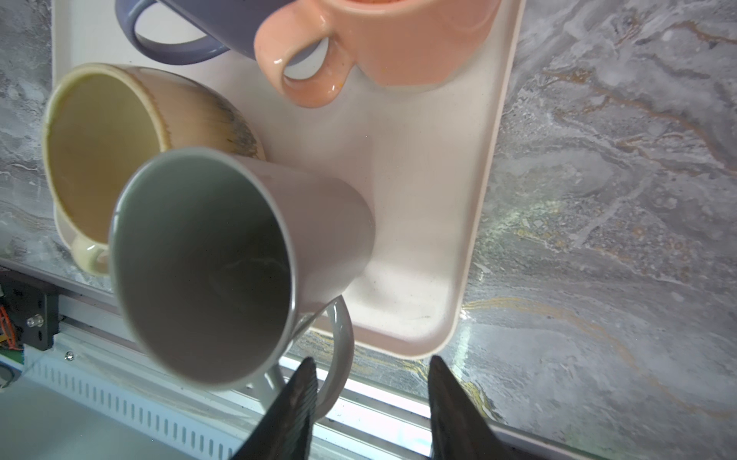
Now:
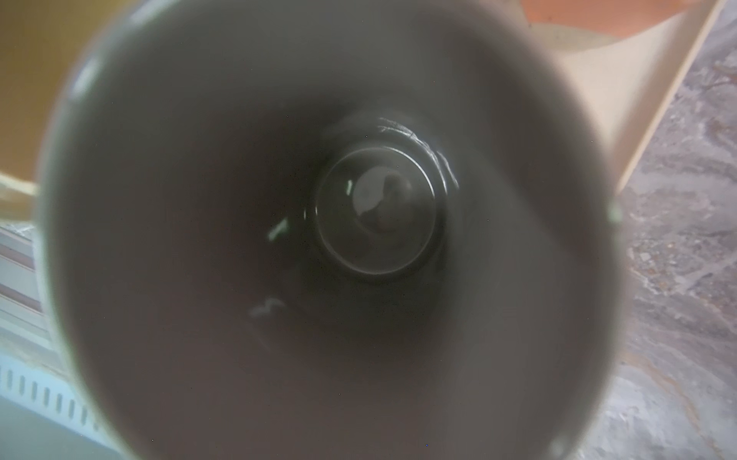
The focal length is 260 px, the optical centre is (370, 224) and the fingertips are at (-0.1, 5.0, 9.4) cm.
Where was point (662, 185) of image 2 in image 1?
[533, 165]
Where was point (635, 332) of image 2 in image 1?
[549, 288]
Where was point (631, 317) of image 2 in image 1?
[543, 276]
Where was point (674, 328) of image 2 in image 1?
[583, 279]
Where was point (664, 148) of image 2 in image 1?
[525, 138]
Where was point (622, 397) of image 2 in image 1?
[558, 348]
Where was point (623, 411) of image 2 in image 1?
[563, 362]
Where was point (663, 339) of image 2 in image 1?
[577, 290]
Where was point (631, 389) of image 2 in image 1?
[563, 339]
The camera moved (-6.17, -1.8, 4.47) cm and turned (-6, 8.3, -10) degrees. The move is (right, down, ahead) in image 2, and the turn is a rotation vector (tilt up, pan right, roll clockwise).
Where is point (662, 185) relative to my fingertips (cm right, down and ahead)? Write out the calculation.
Same point in image 1: (533, 165)
Lens distortion: small
Corrected for the turn = (533, 165) rotated by (6, -8.3, 10) degrees = (497, 166)
Parallax in x = 497 - 662 = -165 px
Pixels from centre = 497 - 370 = 127 px
Depth = (focal length · move right - pixels from centre · move ahead) / parallax = (260 · (-6.17) - 127 · 4.47) / (-165) = (-1604.2 - 567.69) / (-165) = -2171.89 / (-165) = 13.2 cm
Right of the camera = (x - centre x) · depth / focal length = (662 - 370) · 13.2 / 260 = 14.8 cm
Down from the camera = (y - centre y) · depth / focal length = (185 - 224) · 13.2 / 260 = -2.0 cm
Offset = (right, down, depth) - fingertips = (14.8, -2.0, 13.2) - (-0.1, 5.0, 9.4) = (14.9, -7.0, 3.8) cm
Between the fingers? no
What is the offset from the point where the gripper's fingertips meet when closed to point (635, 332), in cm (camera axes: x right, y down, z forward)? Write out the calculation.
Same point in image 1: (549, 288)
Lens distortion: small
Corrected for the turn = (549, 288) rotated by (6, -8.3, 10) degrees = (485, 280)
Parallax in x = 485 - 635 = -150 px
Pixels from centre = 485 - 370 = 115 px
Depth = (focal length · move right - pixels from centre · move ahead) / parallax = (260 · (-6.17) - 115 · 4.47) / (-150) = (-1604.2 - 514.05) / (-150) = -2118.25 / (-150) = 14.1 cm
Right of the camera ≈ 14.4 cm
Down from the camera ≈ 5.5 cm
Offset = (right, down, depth) - fingertips = (14.4, 5.5, 14.1) - (-0.1, 5.0, 9.4) = (14.5, 0.5, 4.7) cm
Between the fingers? no
